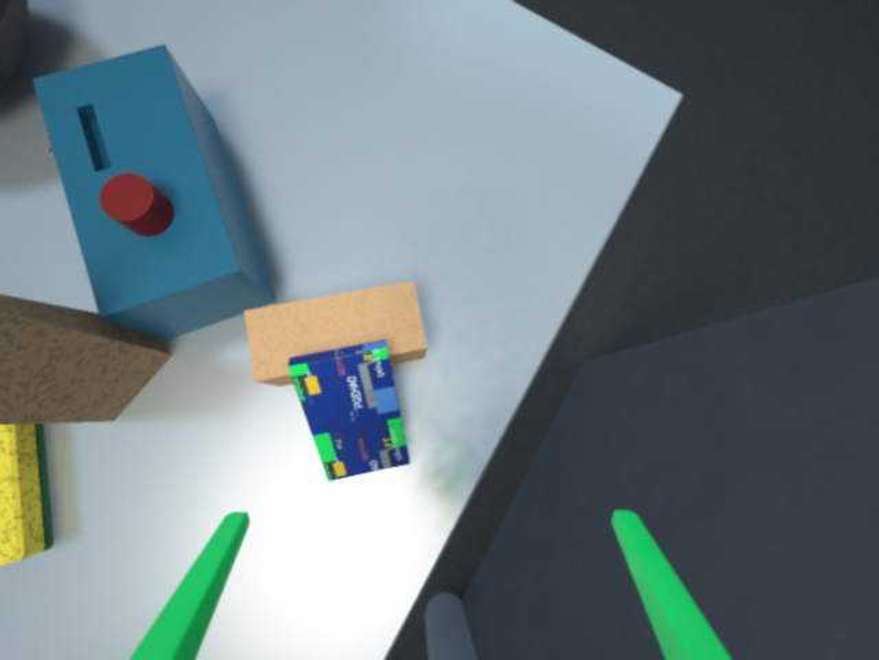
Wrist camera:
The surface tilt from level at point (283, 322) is 0 degrees.
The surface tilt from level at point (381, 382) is 41 degrees.
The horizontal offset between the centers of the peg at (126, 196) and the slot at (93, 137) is 5.5 cm.
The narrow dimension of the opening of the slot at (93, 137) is 0.8 cm.
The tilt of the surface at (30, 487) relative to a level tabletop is 89 degrees.
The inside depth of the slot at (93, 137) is 1.1 cm.
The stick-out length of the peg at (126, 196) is 2.0 cm.
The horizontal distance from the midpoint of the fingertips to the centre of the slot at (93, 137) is 24.5 cm.
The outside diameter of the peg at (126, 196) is 2.5 cm.
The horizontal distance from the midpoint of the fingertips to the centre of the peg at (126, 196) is 19.1 cm.
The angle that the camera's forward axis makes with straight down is 11 degrees.
